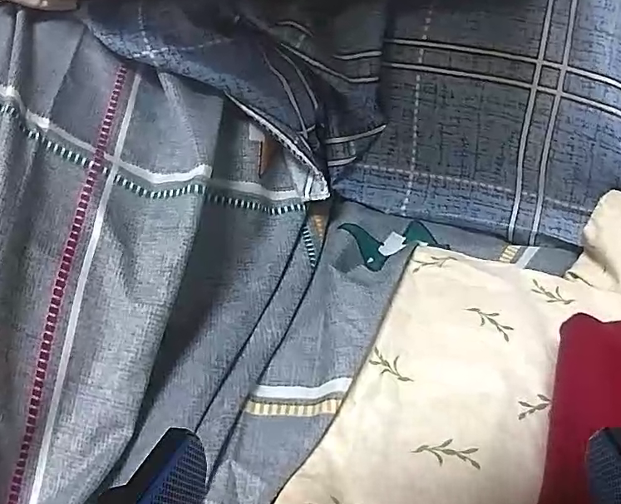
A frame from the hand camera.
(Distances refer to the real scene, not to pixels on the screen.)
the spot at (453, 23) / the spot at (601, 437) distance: 25.5 centimetres.
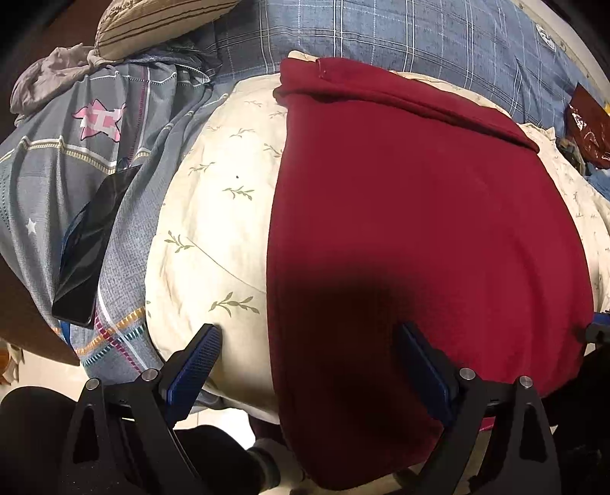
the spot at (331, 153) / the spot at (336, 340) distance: 13.4 centimetres.
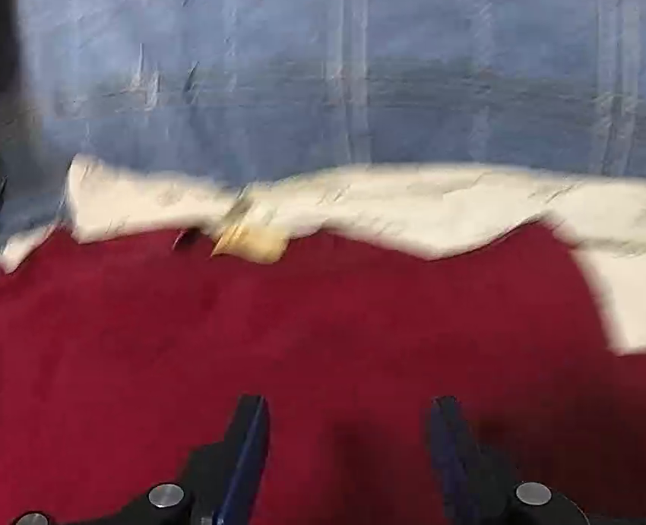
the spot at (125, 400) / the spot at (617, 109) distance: 29.0 centimetres.
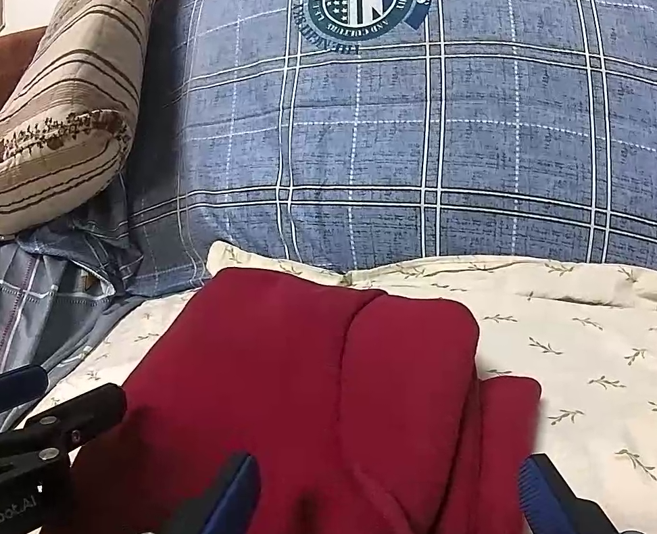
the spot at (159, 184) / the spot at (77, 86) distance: 18.4 centimetres.
